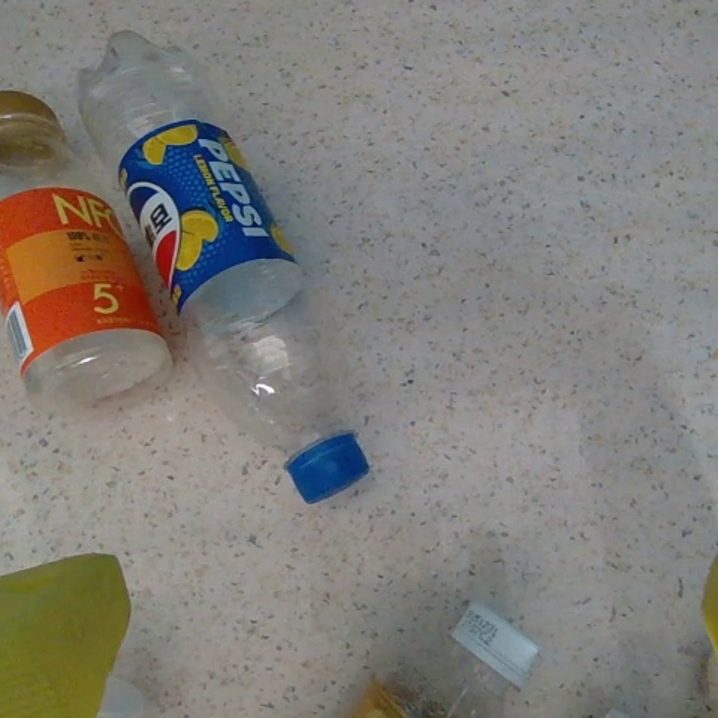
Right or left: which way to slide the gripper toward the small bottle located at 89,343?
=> left
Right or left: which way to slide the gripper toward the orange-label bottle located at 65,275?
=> left
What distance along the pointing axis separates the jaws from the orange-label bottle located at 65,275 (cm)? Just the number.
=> 15.9
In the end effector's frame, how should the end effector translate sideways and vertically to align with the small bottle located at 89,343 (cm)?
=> left: 12.6; down: 2.2
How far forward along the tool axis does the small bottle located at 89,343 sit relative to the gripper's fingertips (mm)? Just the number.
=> 141
